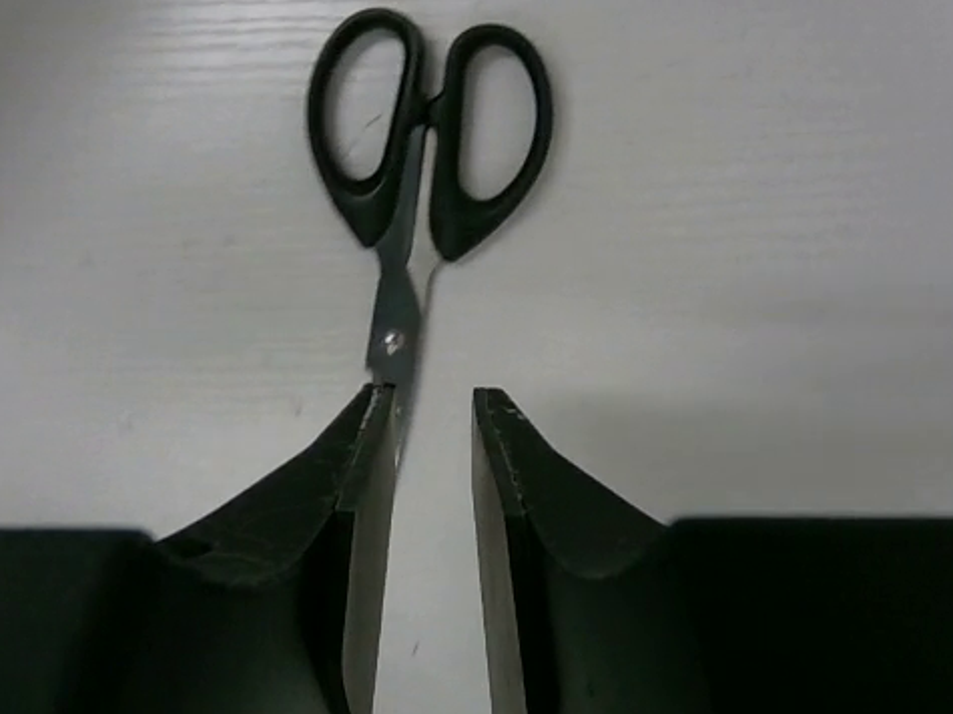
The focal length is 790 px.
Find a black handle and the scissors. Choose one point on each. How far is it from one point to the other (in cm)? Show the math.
Black handle: at (462, 221), depth ≈ 21.2 cm
Scissors: at (378, 205), depth ≈ 21.4 cm
Offset in the image plane ≈ 2.3 cm
Depth offset = 21.4 - 21.2 = 0.2 cm
Straight-line distance = √(offset in the image plane² + depth offset²) = √(2.3² + 0.2²) = 2.3 cm
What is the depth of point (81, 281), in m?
0.233
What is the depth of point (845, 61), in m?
0.198
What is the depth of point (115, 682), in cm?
3.0
